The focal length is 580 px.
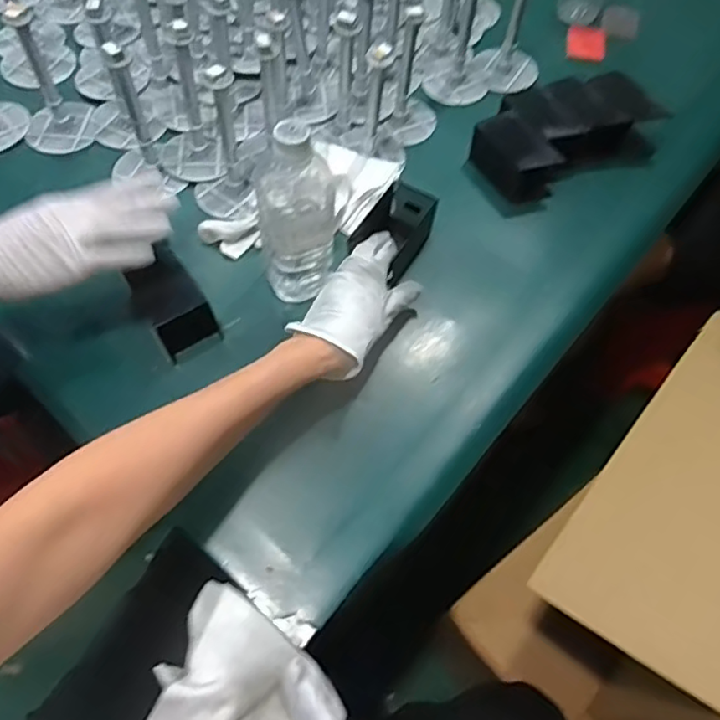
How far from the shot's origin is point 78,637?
1.929ft

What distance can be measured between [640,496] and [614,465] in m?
0.045

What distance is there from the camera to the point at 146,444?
1.285ft

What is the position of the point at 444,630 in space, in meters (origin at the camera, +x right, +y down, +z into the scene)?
(0.148, 0.474, 1.050)

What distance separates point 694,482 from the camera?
2.098ft

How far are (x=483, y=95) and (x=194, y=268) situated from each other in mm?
479

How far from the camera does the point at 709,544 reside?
1.952ft

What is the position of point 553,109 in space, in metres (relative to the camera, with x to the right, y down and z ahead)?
(0.240, -0.311, 0.711)

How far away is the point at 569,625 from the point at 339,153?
2.291 ft

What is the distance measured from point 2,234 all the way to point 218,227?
213 millimetres

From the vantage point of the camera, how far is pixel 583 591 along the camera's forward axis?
61.2 cm

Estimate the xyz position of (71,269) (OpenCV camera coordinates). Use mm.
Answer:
(-248, -78, 494)

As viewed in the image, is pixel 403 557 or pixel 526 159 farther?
pixel 403 557

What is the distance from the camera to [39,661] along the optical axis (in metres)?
0.562

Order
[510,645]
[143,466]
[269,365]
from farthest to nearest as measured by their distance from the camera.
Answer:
[510,645] → [269,365] → [143,466]

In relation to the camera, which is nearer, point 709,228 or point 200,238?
point 200,238

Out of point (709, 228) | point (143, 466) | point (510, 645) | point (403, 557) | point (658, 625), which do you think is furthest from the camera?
point (403, 557)

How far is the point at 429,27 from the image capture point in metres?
0.848

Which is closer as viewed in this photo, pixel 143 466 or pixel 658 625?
pixel 143 466

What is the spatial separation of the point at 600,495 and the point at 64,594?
0.545 metres

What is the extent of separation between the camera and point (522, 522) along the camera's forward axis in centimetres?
103.8

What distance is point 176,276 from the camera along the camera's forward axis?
589mm

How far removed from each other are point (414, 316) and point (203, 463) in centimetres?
28.0
